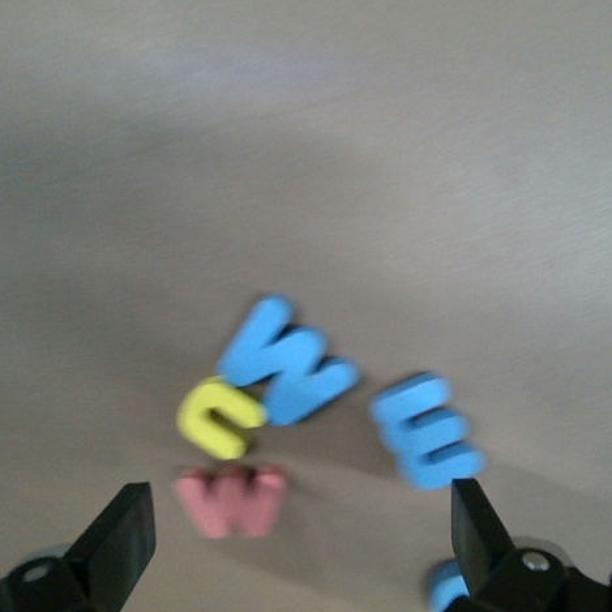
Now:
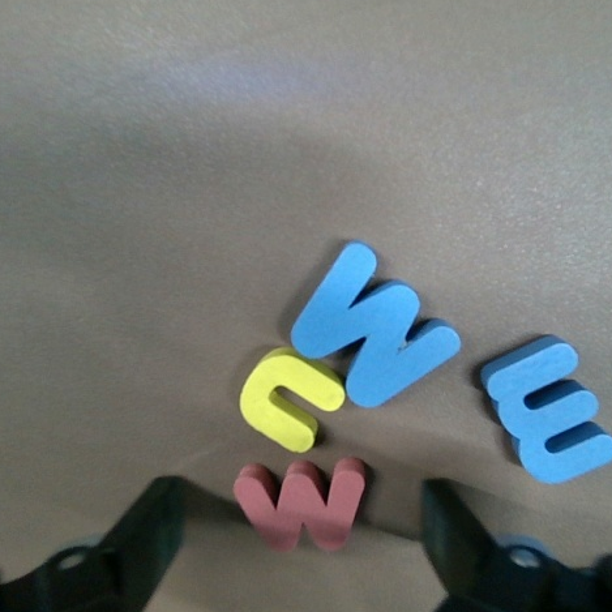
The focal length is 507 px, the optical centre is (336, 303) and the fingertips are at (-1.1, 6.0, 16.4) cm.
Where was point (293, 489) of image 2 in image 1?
[225, 488]
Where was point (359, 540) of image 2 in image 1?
[279, 530]
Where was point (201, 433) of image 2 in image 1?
[153, 442]
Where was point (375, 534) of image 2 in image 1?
[291, 525]
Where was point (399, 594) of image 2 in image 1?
[312, 572]
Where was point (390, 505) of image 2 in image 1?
[304, 502]
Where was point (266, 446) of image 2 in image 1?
[206, 453]
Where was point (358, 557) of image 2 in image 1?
[278, 543]
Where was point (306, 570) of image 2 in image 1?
[236, 553]
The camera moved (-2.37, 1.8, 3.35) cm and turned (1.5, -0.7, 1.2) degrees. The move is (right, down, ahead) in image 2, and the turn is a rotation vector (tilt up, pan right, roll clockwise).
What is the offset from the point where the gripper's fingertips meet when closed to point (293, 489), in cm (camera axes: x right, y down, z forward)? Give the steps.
Same point in image 1: (225, 488)
Lens distortion: small
With the camera's turn undone = (225, 488) rotated by (-1.5, 0.7, -1.2) degrees = (234, 505)
Disparity in x = 234 - 293 = -59 px
Pixels from centre = 234 - 336 = -102 px
Depth = (focal length * move right - pixels from centre * move ahead) / disparity = (507 * (-2.37) - (-102) * 3.35) / (-59) = (-1201.59 - (-341.7)) / (-59) = -859.89 / (-59) = 14.6 cm
Right of the camera = (x - centre x) * depth / focal length = (293 - 336) * 14.6 / 507 = -1.2 cm
Down from the camera = (y - centre y) * depth / focal length = (489 - 303) * 14.6 / 507 = 5.4 cm
From the fingertips = (right, down, depth) - fingertips = (-1.2, 5.4, 14.6) - (-1.1, 6.0, 16.4) = (-0.1, -0.6, -1.8) cm
Between the fingers? yes
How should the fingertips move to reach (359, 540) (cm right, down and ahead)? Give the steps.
Same point in image 1: (279, 530)
Lens distortion: small
With the camera's turn undone = (279, 530) rotated by (-1.5, 0.7, -1.2) degrees = (290, 547)
Disparity in x = 290 - 359 = -69 px
Pixels from centre = 290 - 336 = -46 px
Depth = (focal length * move right - pixels from centre * move ahead) / disparity = (507 * (-2.37) - (-46) * 3.35) / (-69) = (-1201.59 - (-154.1)) / (-69) = -1047.49 / (-69) = 15.2 cm
Right of the camera = (x - centre x) * depth / focal length = (359 - 336) * 15.2 / 507 = 0.7 cm
Down from the camera = (y - centre y) * depth / focal length = (540 - 303) * 15.2 / 507 = 7.1 cm
From the fingertips = (right, down, depth) - fingertips = (0.7, 7.1, 15.2) - (-1.1, 6.0, 16.4) = (1.8, 1.1, -1.2) cm
Between the fingers? maybe
